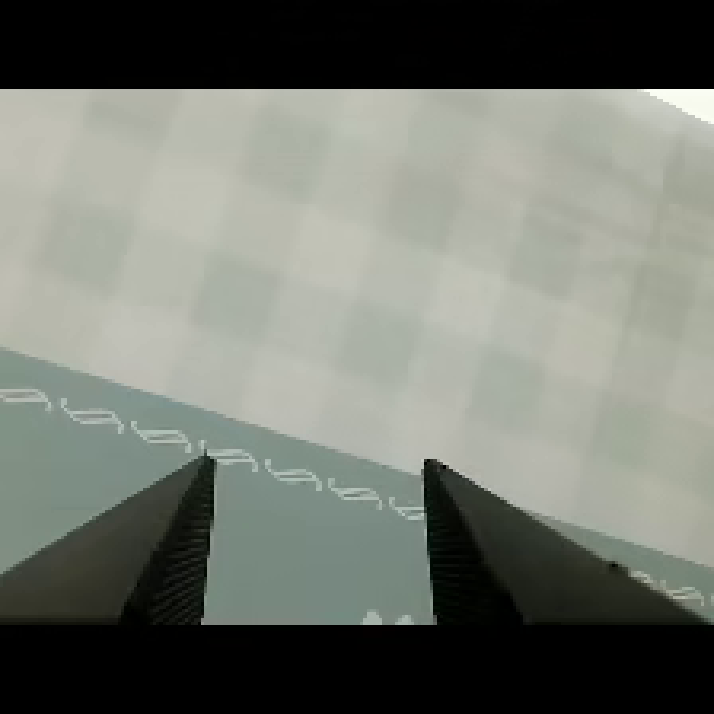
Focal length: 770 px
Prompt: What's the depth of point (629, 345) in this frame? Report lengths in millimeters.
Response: 446 millimeters

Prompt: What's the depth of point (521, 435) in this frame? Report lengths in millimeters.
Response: 427 millimeters

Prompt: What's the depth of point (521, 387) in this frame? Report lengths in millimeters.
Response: 429 millimeters

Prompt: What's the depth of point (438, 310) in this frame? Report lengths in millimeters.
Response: 420 millimeters

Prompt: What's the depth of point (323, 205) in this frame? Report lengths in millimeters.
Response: 409 millimeters

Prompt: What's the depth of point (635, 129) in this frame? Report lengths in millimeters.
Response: 454 millimeters

